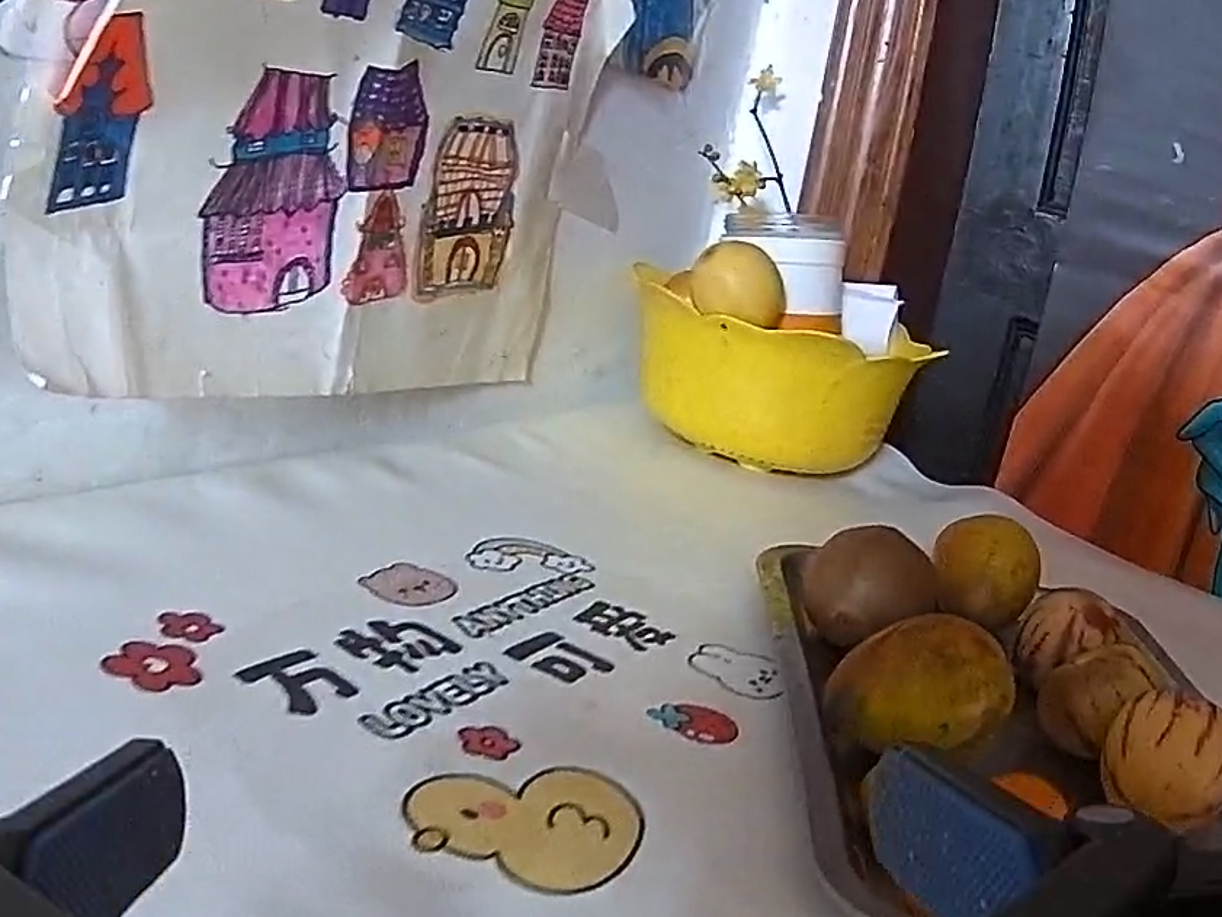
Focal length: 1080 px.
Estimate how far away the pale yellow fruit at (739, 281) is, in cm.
64.8
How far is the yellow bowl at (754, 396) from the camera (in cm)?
69.2
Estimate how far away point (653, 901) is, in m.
0.261
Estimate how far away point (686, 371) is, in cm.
65.9
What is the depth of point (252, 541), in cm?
42.1
